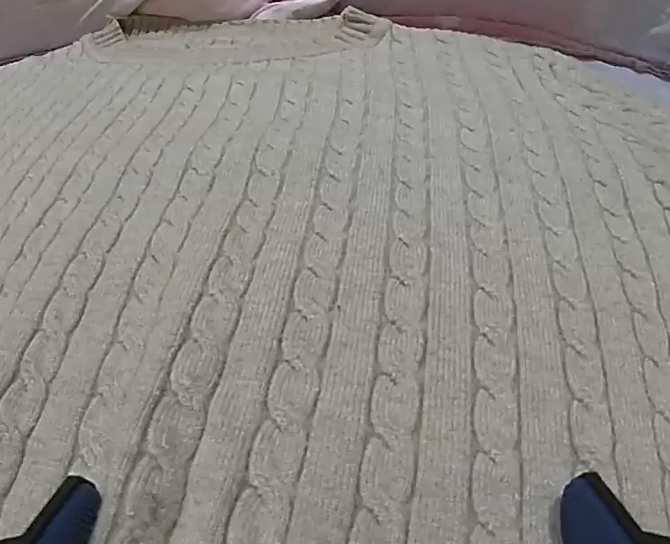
point (469, 198) vs point (65, 147) closest: point (469, 198)
sensor-to-point (282, 28) distance (meters): 0.373
closer to camera (point (635, 424) vs point (335, 112)): point (635, 424)
camera-to-point (451, 12) distance (meters): 0.390
point (119, 8) range from camera (meters): 0.390
measured distance point (469, 198) to point (282, 28) (meters): 0.248
